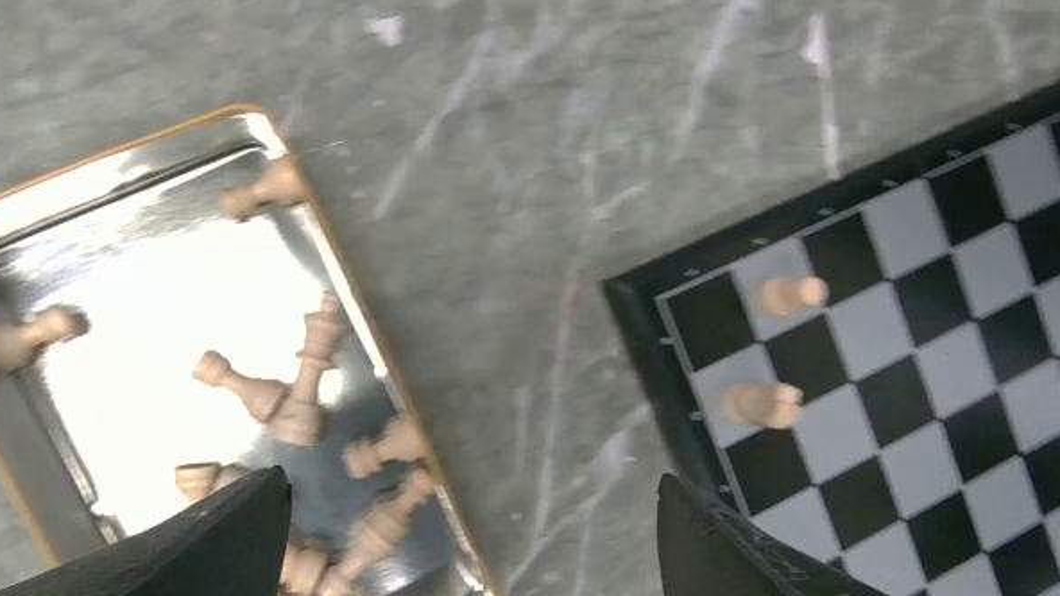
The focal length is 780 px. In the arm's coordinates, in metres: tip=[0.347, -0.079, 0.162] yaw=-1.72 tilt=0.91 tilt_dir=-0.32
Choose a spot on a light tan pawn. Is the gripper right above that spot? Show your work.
Light tan pawn: pixel (380, 528)
Where the gripper would land: (407, 451)
Offset right in the picture ≈ -0.009 m
Offset up in the picture ≈ -0.028 m
Picture right, in the arm's axes = (cos(yaw), sin(yaw)) = (cos(-1.72), sin(-1.72)) = (-0.149, -0.989)
Picture up, in the arm's axes = (-sin(yaw), cos(yaw)) = (0.989, -0.149)
Move = offset right × picture right + offset up × picture up = -0.009 × (-0.149, -0.989) + (-0.028) × (0.989, -0.149) = (-0.026, 0.013) m
Goal = tip + move = (0.347, -0.079) + (-0.026, 0.013) = (0.321, -0.066) m
Distance to move = √((-0.026)² + 0.013²) = 0.029 m
Lined up (within 0.02 m)? 0.029 ≥ 0.02, so no
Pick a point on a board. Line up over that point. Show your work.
Board: pixel (1014, 468)
Where the gripper would land: (407, 451)
Offset right in the picture ≈ 0.261 m
Offset up in the picture ≈ -0.007 m
Picture right, in the arm's axes = (cos(yaw), sin(yaw)) = (cos(-1.72), sin(-1.72)) = (-0.149, -0.989)
Picture up, in the arm's axes = (-sin(yaw), cos(yaw)) = (0.989, -0.149)
Move = offset right × picture right + offset up × picture up = 0.261 × (-0.149, -0.989) + (-0.007) × (0.989, -0.149) = (-0.046, -0.257) m
Goal = tip + move = (0.347, -0.079) + (-0.046, -0.257) = (0.301, -0.336) m
Distance to move = √((-0.046)² + (-0.257)²) = 0.261 m
Lined up to begin with (within 0.02 m)? 0.261 ≥ 0.02, so no
